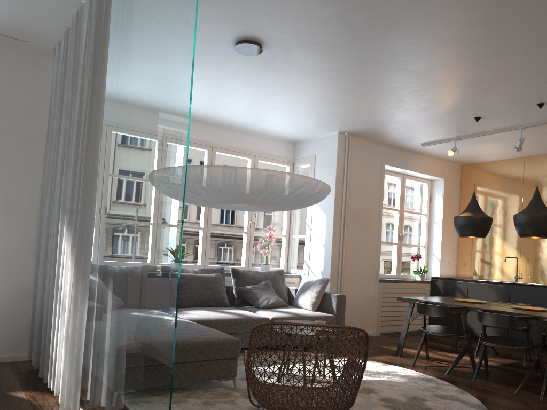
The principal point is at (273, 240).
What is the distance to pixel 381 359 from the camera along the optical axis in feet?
17.1

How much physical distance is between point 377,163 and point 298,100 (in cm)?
208

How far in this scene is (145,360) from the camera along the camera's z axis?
221cm

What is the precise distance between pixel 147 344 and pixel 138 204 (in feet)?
2.37

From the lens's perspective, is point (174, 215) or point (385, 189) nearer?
point (174, 215)

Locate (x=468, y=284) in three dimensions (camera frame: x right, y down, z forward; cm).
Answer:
(289, 65, 701)

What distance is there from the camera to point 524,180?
7.13m

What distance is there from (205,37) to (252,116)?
213cm

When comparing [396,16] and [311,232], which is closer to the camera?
[396,16]

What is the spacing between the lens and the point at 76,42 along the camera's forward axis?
343 cm

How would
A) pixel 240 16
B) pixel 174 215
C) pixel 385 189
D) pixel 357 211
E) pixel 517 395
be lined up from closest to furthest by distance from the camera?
pixel 174 215 < pixel 240 16 < pixel 517 395 < pixel 357 211 < pixel 385 189

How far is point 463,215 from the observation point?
5.28 meters

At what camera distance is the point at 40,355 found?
378 cm

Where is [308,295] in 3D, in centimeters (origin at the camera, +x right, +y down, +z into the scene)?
(43, 67, 576)

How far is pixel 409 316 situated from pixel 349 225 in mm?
1636

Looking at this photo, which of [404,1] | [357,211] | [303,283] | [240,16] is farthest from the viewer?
[357,211]

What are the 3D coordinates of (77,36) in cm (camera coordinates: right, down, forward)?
(-143, -148, 343)

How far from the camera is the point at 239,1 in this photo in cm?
323

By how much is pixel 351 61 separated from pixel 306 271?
3.30 metres

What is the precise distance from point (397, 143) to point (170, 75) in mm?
5192

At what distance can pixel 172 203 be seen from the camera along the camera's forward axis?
208 cm

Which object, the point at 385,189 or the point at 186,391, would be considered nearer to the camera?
the point at 186,391

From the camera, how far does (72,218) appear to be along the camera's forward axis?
318 cm
